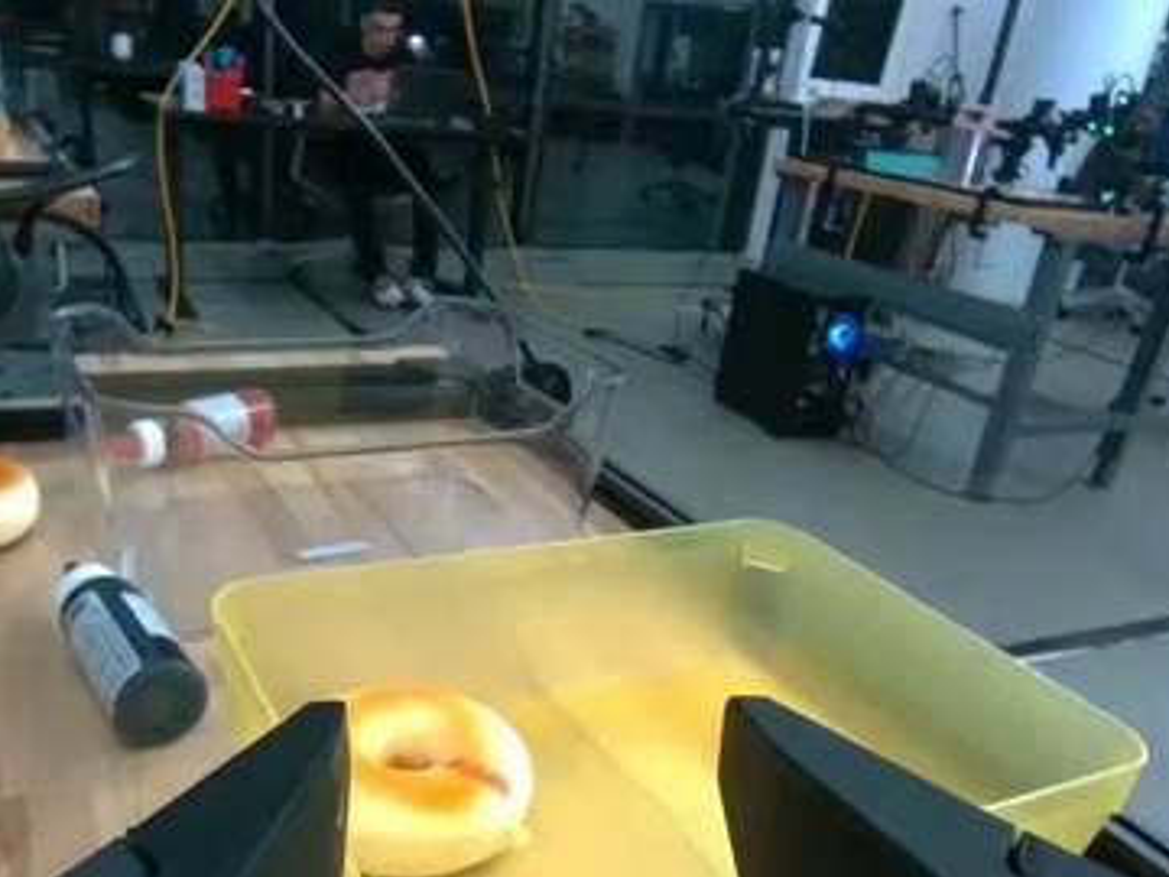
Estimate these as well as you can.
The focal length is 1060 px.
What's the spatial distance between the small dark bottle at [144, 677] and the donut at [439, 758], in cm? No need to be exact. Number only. 11
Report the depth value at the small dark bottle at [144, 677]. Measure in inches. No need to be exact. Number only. 15
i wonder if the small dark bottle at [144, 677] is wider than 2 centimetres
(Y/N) Y.
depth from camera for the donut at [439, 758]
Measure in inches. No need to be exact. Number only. 14
